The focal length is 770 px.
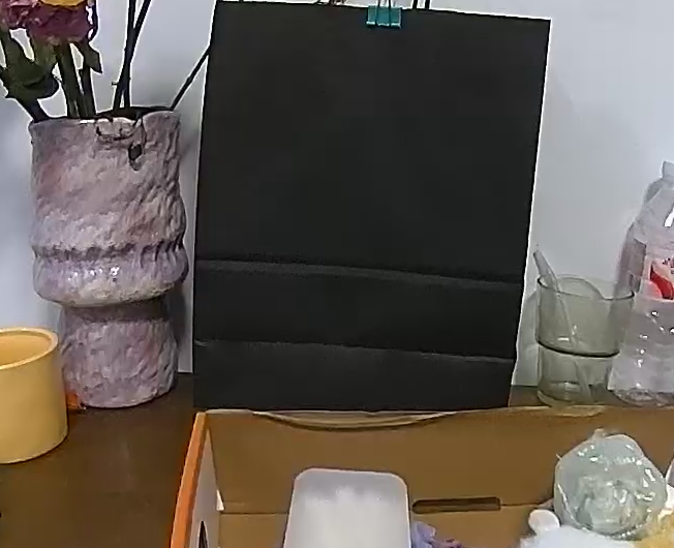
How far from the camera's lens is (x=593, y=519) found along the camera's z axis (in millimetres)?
376

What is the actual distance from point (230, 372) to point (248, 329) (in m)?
0.039

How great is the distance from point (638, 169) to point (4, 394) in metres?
0.563

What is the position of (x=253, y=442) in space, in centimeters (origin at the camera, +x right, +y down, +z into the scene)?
(-5.2, 10.1, 46.2)

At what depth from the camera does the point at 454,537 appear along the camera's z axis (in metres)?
0.446

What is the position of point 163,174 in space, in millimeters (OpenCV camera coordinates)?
(-137, -82, 602)

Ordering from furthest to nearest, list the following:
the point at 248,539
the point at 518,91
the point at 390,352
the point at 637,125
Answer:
1. the point at 637,125
2. the point at 390,352
3. the point at 518,91
4. the point at 248,539

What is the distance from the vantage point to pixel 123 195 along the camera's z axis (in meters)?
0.580

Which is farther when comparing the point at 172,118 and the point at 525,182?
the point at 172,118

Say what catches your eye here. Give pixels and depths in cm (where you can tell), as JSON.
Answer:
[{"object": "black paper bag", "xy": [370, 212], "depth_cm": 57.9}, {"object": "glass", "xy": [577, 346]}, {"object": "clear plastic case", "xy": [346, 538]}, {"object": "green crinkled wrapper", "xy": [608, 486], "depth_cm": 37.8}]

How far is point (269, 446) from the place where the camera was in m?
0.463

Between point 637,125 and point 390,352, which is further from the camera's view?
point 637,125

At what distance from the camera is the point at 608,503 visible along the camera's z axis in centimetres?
37.7

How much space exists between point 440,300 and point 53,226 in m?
0.309

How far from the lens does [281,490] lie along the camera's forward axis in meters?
0.471

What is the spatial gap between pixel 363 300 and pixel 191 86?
0.254 m

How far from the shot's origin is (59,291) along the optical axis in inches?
23.32

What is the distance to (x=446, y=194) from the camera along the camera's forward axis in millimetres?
569
